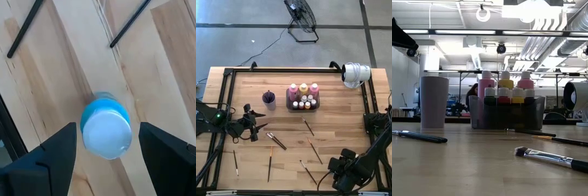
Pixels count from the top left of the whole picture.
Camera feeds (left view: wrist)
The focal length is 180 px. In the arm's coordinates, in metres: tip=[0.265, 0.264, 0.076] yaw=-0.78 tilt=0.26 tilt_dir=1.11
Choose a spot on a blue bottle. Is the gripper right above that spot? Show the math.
Blue bottle: pixel (104, 124)
Spot straight below the gripper: (111, 127)
Offset right in the picture ~ -0.004 m
Offset up in the picture ~ 0.005 m
Picture right, in the arm's axes = (cos(yaw), sin(yaw)) = (cos(-0.78), sin(-0.78)) = (0.711, -0.703)
Picture up, in the arm's axes = (-sin(yaw), cos(yaw)) = (0.703, 0.711)
Move = offset right * picture right + offset up * picture up = -0.004 * (0.711, -0.703) + 0.005 * (0.703, 0.711) = (0.001, 0.006) m
Goal = tip + move = (0.265, 0.264) + (0.001, 0.006) = (0.266, 0.270) m
Length of the move = sqrt(0.001**2 + 0.006**2) = 0.006 m
Lined up (within 0.02 m)? 0.006 < 0.02, so yes
